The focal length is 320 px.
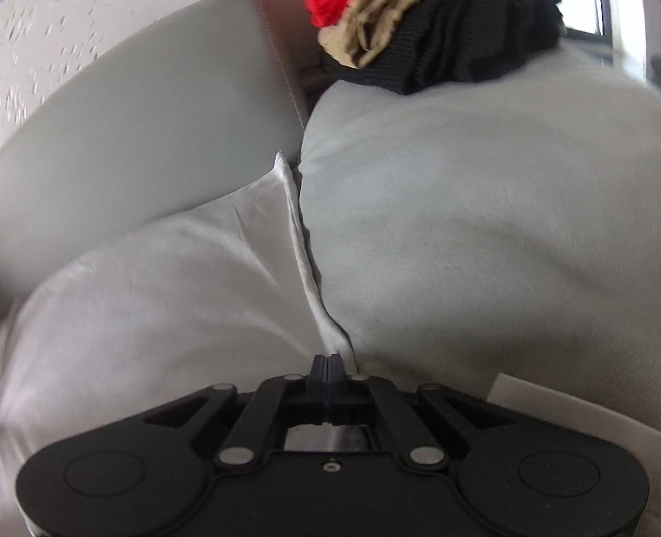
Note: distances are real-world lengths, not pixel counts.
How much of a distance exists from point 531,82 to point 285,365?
0.202m

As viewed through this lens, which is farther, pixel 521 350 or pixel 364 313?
pixel 364 313

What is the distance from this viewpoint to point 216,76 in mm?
283

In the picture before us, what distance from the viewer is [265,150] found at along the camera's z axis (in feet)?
1.015

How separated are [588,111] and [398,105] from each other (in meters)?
0.121

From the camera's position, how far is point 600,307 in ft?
0.213

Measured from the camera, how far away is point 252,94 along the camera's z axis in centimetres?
29.2

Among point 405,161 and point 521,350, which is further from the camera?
point 405,161

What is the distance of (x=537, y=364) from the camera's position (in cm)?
7.2

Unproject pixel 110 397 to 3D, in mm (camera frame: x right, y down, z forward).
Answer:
(-138, 77, 156)

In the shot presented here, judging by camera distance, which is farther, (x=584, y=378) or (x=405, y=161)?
(x=405, y=161)

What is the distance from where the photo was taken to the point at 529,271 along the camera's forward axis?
0.085m

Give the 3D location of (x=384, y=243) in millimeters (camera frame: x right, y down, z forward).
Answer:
(23, -11, 140)

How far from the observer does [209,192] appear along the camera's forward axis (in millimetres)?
317

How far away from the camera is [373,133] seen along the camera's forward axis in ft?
0.621

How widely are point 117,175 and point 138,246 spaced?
0.107 meters

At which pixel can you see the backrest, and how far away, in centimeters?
(143, 128), 29.1 centimeters

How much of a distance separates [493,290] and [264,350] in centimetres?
11.6
